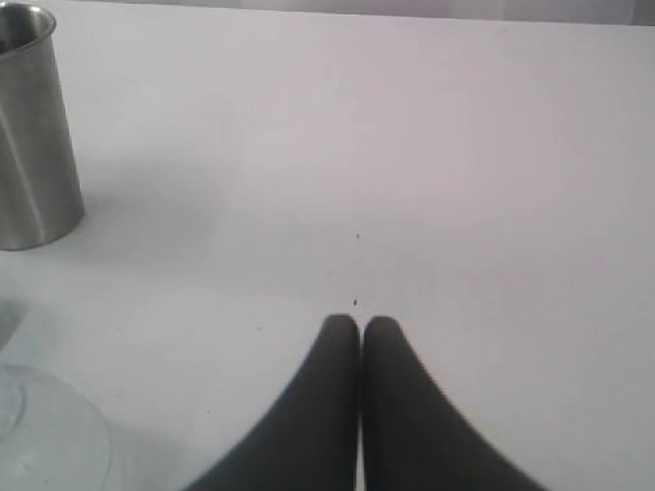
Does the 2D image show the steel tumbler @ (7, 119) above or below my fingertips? In the 2D image, the steel tumbler @ (7, 119) is above the fingertips.
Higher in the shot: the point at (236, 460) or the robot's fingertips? In the shot, the robot's fingertips appear higher than the point at (236, 460).
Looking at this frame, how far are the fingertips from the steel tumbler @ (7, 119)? Around 284 millimeters, I'd say.
